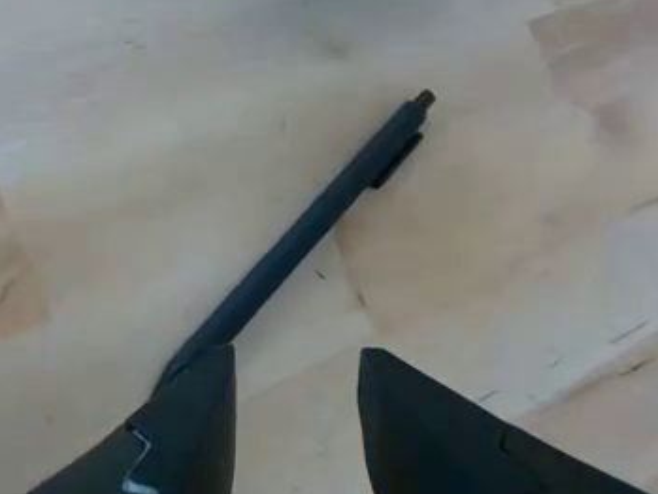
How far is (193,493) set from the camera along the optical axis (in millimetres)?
60

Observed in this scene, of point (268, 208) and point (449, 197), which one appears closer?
point (268, 208)

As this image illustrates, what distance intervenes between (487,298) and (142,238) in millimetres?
123

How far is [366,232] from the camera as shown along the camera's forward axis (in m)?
0.213

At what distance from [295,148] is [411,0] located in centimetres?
8.3

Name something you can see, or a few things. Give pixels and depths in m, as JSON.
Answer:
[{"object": "black pen", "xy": [298, 244], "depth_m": 0.198}]

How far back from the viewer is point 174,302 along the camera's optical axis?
180 millimetres

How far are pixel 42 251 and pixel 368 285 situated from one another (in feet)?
0.343

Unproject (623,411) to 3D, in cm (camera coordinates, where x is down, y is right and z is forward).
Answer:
(6.1, 10.7, 24.0)

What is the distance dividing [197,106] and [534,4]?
0.157 meters

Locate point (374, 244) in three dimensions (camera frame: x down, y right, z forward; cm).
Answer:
(-0.1, 1.4, 21.3)

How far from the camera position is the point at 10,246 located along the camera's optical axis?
16.4 cm

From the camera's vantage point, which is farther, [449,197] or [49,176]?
[449,197]

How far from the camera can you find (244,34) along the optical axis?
0.691ft

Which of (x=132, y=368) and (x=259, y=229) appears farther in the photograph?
(x=259, y=229)

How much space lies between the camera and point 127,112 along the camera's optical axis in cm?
18.7

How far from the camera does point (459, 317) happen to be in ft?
0.722

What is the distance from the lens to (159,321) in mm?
177
